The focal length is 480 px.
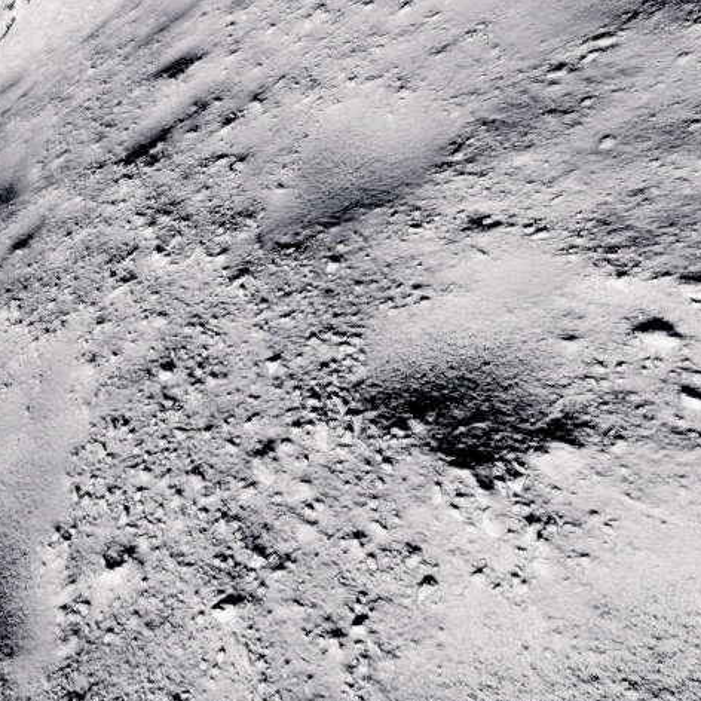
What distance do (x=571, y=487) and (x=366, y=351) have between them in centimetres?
79

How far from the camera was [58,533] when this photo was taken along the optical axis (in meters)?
2.07

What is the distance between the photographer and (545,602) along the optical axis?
131 centimetres

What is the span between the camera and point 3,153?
5.19m

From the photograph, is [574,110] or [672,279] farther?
[574,110]

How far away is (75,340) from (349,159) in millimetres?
1923

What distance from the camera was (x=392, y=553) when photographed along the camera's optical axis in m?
1.49

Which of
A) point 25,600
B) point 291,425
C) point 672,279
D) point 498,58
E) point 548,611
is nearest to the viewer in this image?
point 548,611

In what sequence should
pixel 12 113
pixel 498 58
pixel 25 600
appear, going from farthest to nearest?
pixel 12 113 > pixel 498 58 > pixel 25 600

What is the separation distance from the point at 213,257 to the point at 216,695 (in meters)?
1.89

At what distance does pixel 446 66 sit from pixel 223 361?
1.85 meters

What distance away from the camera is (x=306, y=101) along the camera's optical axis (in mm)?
2799

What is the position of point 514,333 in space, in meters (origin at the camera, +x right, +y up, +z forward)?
(0.53, 0.06, 1.63)

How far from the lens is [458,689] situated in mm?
1300

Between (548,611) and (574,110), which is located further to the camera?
(574,110)

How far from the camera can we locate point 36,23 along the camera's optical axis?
7.35 meters

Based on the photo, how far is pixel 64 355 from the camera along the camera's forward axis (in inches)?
106

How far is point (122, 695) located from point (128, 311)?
1.78 m

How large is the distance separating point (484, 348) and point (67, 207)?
3635 mm

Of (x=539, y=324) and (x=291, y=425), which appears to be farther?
(x=291, y=425)

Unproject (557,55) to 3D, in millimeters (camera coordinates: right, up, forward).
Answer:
(894, 1293, 2095)

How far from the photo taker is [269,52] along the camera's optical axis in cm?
331

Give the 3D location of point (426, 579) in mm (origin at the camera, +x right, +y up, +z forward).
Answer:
(207, -647, 1429)
